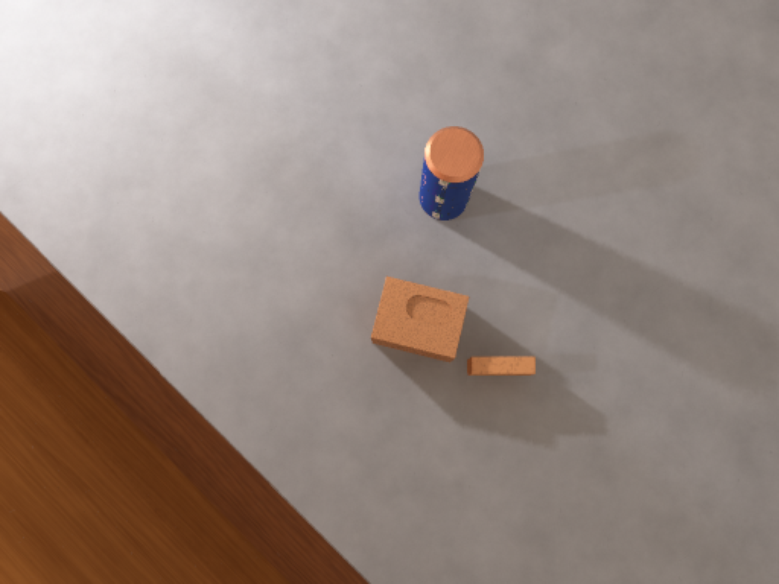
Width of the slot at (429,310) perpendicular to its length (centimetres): 2.5
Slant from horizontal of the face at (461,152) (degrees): 0
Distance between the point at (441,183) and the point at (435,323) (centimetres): 13.7
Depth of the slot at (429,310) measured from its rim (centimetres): 0.4
